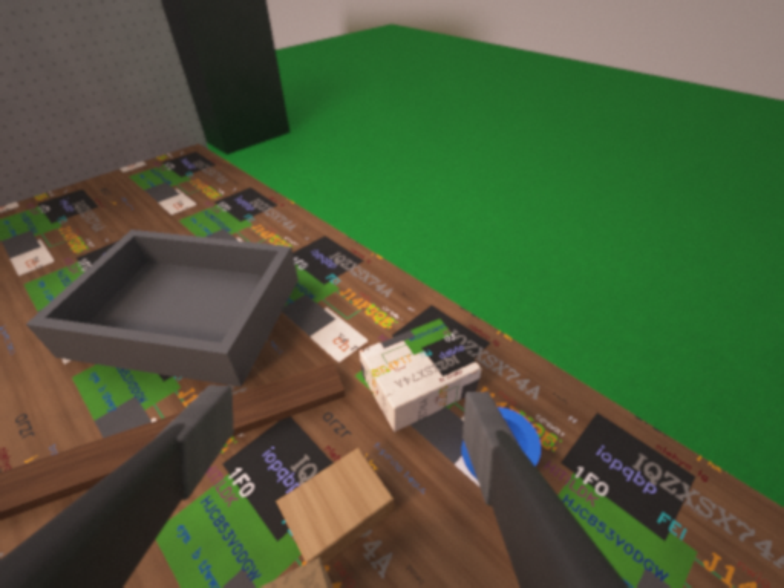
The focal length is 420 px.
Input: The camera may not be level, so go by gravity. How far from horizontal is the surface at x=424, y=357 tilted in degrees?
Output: 0
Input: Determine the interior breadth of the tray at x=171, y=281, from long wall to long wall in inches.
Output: 4.3
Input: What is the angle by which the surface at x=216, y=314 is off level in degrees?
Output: 0
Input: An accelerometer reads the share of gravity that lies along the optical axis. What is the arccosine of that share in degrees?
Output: 47
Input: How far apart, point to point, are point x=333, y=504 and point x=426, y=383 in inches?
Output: 3.7
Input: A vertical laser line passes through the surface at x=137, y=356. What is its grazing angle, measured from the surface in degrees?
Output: 0
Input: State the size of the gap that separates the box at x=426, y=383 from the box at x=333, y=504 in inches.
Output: 1.2
